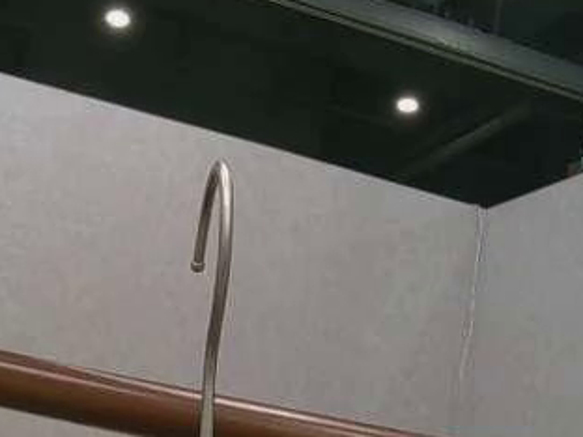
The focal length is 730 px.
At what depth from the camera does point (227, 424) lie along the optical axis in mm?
276

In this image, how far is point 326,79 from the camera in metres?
3.69

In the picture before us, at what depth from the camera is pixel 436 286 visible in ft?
5.68

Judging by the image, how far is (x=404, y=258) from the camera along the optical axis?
186.4 cm

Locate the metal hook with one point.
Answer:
(217,277)

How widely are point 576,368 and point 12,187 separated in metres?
1.34

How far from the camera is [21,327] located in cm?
183.8

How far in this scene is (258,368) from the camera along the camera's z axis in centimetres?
149.0

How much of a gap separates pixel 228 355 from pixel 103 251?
0.60m

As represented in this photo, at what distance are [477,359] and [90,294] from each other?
101.5cm

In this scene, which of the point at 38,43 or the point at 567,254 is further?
the point at 38,43

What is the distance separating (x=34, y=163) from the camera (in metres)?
1.83

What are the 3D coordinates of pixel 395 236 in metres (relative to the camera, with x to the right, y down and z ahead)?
(0.253, 0.049, 1.915)

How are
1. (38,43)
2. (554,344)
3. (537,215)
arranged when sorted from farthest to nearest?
1. (38,43)
2. (537,215)
3. (554,344)

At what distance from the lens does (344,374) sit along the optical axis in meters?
1.48

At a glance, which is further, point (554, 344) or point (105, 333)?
point (105, 333)

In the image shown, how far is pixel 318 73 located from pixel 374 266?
6.500 ft

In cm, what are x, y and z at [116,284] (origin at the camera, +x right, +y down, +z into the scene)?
(-47.4, 17.8, 194.4)
